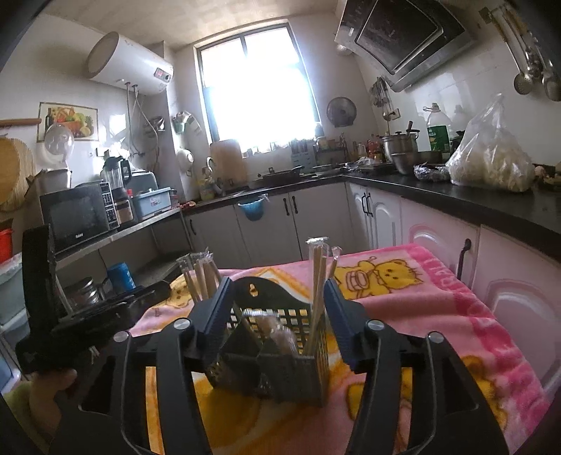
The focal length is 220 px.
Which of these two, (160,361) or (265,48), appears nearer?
(160,361)

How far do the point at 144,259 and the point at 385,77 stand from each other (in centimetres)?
230.8

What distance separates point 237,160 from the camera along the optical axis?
198.3 centimetres

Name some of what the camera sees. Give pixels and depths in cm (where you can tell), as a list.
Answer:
- dark counter (491, 206)
- microwave (77, 217)
- blanket (438, 308): 28.9 cm
- black perforated utensil basket (301, 371): 18.7 cm

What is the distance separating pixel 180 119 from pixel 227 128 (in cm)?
51.1

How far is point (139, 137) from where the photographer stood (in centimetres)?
149.4

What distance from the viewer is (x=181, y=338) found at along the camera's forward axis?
7.1 cm

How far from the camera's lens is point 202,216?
1.592m

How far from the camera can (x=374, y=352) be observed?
0.211ft

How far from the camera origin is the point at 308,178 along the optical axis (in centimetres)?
155.4

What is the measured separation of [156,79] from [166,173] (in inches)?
35.99

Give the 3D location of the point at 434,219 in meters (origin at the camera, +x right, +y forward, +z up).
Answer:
(0.412, 0.461, 0.028)

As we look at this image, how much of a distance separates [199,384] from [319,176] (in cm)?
142.9

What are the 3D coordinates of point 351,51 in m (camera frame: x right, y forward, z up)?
(0.706, 1.481, 1.764)

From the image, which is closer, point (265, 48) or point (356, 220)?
point (356, 220)

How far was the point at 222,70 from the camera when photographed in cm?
185.4

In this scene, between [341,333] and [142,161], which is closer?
[341,333]

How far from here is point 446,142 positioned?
73.7 cm
